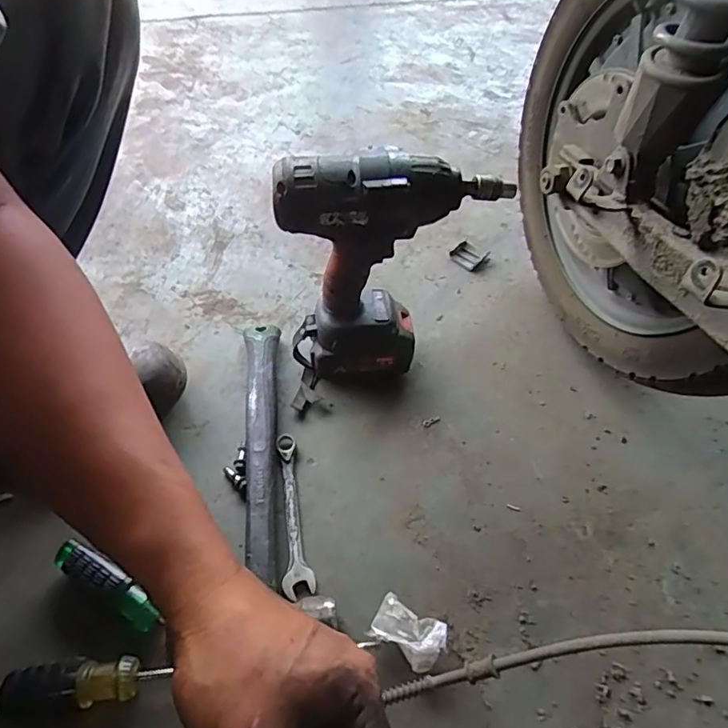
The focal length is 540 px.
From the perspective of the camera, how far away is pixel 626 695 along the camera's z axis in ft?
1.478

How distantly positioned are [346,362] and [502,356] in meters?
0.200

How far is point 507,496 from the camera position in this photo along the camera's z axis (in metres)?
0.552

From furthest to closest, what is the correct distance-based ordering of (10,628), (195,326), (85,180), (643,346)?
1. (195,326)
2. (643,346)
3. (10,628)
4. (85,180)

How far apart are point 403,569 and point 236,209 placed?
0.561 meters

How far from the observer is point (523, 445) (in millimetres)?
591

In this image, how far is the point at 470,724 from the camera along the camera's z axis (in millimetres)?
436

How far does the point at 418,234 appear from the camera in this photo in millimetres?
796

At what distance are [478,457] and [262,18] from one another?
112.0cm

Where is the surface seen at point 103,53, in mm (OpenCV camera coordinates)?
(-154, -183, 319)

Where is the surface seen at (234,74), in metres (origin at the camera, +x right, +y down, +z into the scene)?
(-0.254, -0.569, 1.059)

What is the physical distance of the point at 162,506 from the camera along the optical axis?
0.248 meters

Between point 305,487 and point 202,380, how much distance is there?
0.175 meters

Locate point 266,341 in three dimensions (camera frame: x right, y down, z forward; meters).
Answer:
(-0.114, -0.027, 0.631)

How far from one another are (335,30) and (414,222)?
96.8cm

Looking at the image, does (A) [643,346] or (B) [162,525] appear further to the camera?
(A) [643,346]

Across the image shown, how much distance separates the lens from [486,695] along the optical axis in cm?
44.8

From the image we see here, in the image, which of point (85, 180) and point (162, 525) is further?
point (85, 180)

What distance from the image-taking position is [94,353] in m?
0.266

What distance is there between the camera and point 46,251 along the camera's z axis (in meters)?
0.275

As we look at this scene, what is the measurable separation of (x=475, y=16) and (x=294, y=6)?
432 mm

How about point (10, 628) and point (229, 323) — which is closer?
point (10, 628)

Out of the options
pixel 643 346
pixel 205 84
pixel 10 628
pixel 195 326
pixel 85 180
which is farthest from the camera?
pixel 205 84
